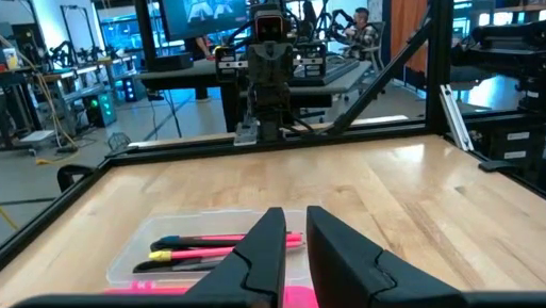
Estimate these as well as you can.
Tell me if point <23, 44> is beyond 27 ft from the camera.
No
How far away from the viewer does point <52, 14> sit? Give it in feet.
14.6 ft
distance camera point <80, 144>
Give it in feet.
12.4 ft
What distance separates point <52, 14> from point <16, 30>? Give it in feet.
2.3 ft
From where the camera is, is point <371, 256> the more distant one compared to point <16, 30>?
No
